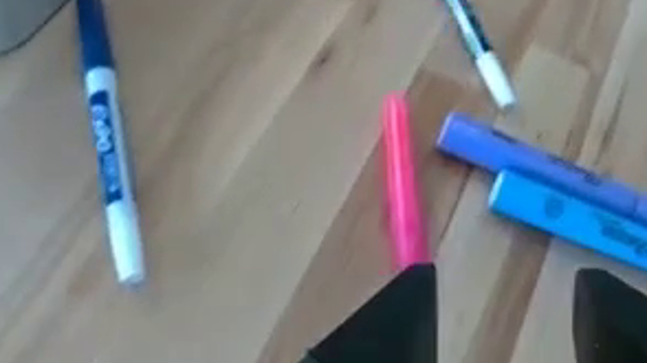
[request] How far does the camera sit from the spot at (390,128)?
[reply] Roughly 31.5 cm.
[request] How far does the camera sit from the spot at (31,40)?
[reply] Roughly 31.8 cm.
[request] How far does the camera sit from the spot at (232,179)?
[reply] Roughly 29.8 cm.
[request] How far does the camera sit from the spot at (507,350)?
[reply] Roughly 27.5 cm.
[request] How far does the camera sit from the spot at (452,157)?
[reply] Roughly 31.6 cm.
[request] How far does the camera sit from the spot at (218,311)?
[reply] Roughly 27.0 cm.
